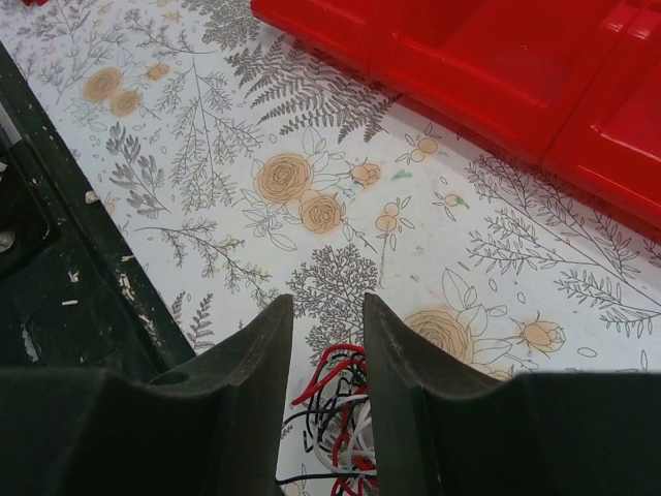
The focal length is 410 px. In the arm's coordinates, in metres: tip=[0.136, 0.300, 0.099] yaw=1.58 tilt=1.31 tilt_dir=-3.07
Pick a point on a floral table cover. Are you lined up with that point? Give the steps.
Floral table cover: pixel (258, 173)
Going straight down, the gripper lands at: (363, 349)
Error right in the image ≈ -0.069 m
Error up in the image ≈ 0.124 m
Image right, in the arm's axes = (cos(yaw), sin(yaw)) = (cos(1.58), sin(1.58)) = (-0.009, 1.000)
Image up, in the arm's axes = (-sin(yaw), cos(yaw)) = (-1.000, -0.009)
Move = error right × image right + error up × image up = -0.069 × (-0.009, 1.000) + 0.124 × (-1.000, -0.009) = (-0.123, -0.070) m
Goal = tip + move = (0.136, 0.300) + (-0.123, -0.070) = (0.013, 0.230) m
Distance to move = √((-0.123)² + (-0.070)²) = 0.142 m
Lined up (within 0.02 m)? 0.142 ≥ 0.02, so no
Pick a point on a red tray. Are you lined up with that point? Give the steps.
Red tray: pixel (554, 78)
Going straight down, the gripper lands at: (363, 349)
Error right in the image ≈ 0.132 m
Error up in the image ≈ 0.166 m
Image right, in the arm's axes = (cos(yaw), sin(yaw)) = (cos(1.58), sin(1.58)) = (-0.009, 1.000)
Image up, in the arm's axes = (-sin(yaw), cos(yaw)) = (-1.000, -0.009)
Move = error right × image right + error up × image up = 0.132 × (-0.009, 1.000) + 0.166 × (-1.000, -0.009) = (-0.167, 0.131) m
Goal = tip + move = (0.136, 0.300) + (-0.167, 0.131) = (-0.031, 0.431) m
Distance to move = √((-0.167)² + 0.131²) = 0.212 m
Lined up (within 0.02 m)? 0.212 ≥ 0.02, so no
